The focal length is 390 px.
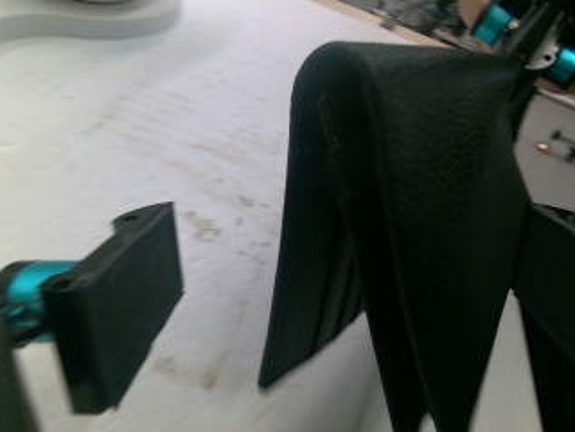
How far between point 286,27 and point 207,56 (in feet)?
0.419

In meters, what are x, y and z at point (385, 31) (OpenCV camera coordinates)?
(0.126, -0.236, 0.492)

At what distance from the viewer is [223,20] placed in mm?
381

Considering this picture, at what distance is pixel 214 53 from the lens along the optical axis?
33.1 centimetres

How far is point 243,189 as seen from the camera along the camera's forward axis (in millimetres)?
225

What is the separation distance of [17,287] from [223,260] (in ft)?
0.380

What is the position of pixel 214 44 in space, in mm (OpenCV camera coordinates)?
(-63, -149, 343)

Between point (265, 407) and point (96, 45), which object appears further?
point (96, 45)

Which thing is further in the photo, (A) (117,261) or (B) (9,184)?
(B) (9,184)

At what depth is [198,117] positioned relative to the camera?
261 millimetres

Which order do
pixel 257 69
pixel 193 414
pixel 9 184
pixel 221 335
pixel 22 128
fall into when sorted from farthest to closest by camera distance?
pixel 257 69, pixel 22 128, pixel 9 184, pixel 221 335, pixel 193 414

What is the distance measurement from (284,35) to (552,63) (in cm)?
28.4

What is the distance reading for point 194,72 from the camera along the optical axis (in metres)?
0.301

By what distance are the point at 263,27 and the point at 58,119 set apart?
0.238 m

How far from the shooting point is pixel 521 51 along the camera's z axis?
0.533 ft

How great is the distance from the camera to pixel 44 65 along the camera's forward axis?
259mm

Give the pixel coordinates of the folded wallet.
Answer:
(406,207)

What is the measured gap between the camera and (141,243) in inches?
3.30
